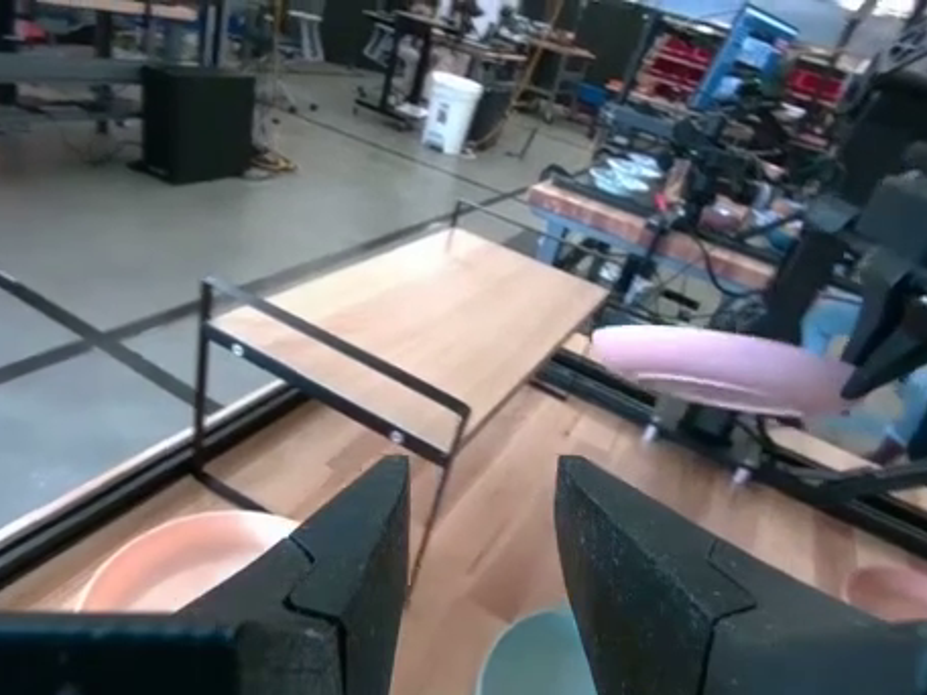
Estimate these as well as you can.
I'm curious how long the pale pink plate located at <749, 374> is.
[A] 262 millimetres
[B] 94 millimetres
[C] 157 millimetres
C
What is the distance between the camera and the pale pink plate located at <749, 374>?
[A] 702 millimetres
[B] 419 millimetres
B
